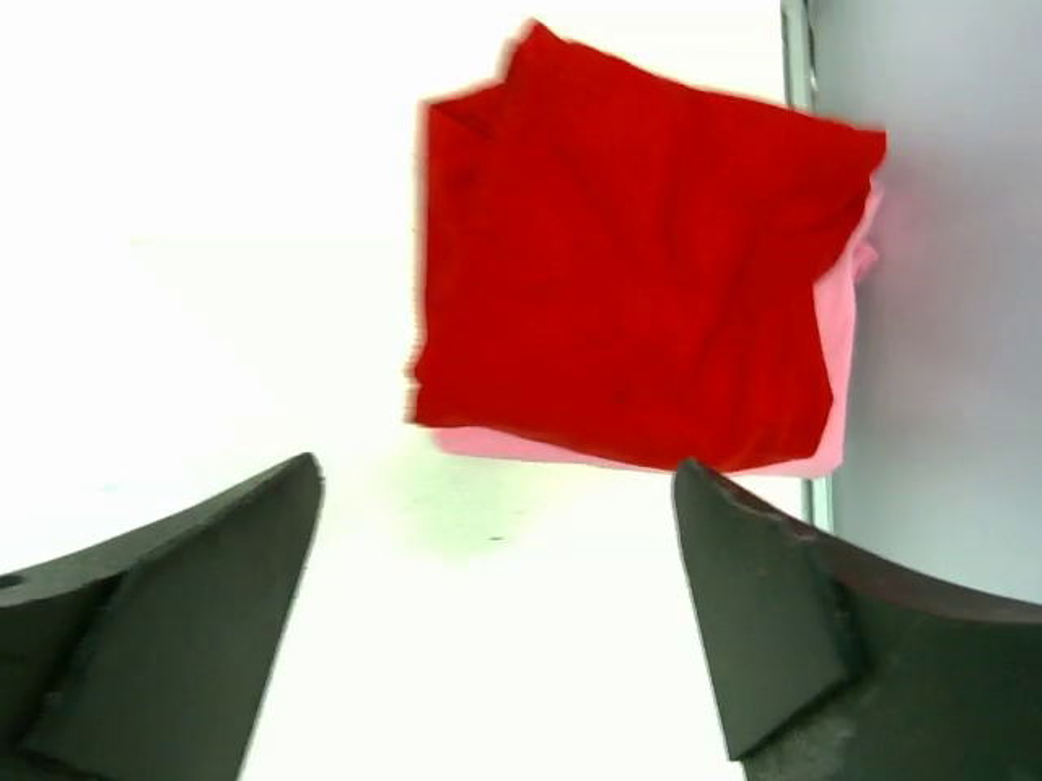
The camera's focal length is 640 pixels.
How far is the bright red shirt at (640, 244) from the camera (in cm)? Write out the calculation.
Actual span ≈ 22.3 cm
Endpoints: (616, 466), (659, 77)
Span in the image = √((659 - 616)² + (466 - 77)²) = 391 px
Depth = focal length · actual span / span in the image = 640 · 22.3 / 391 = 36.5 cm
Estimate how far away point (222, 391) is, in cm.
36.3
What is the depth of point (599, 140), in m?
0.352
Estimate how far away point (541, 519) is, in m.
0.381
